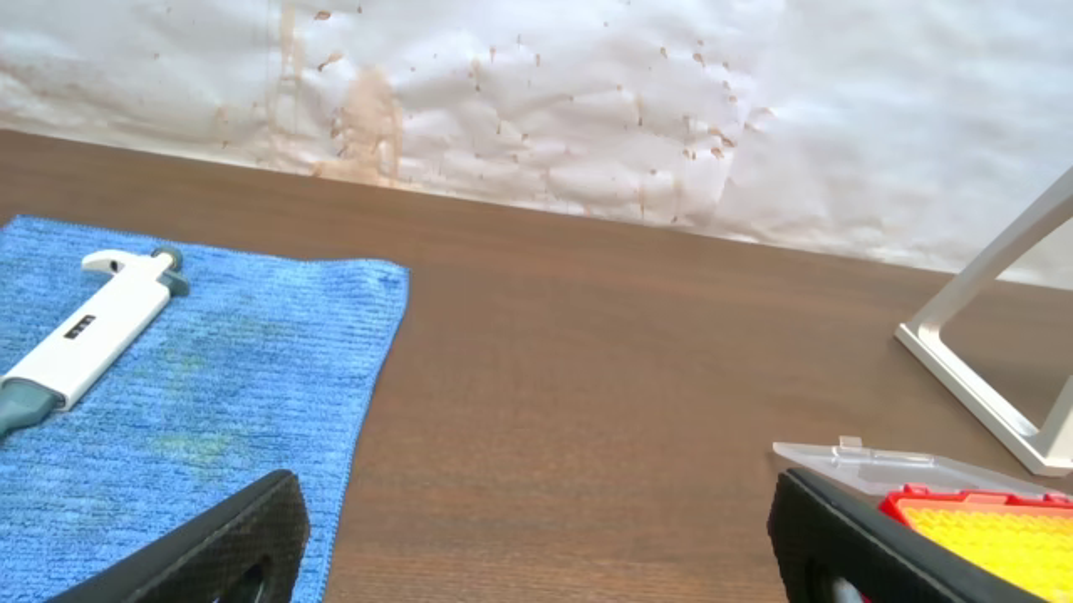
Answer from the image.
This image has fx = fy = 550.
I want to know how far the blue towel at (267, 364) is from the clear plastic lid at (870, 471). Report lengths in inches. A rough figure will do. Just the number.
15

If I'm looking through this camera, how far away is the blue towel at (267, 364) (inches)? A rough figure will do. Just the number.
13

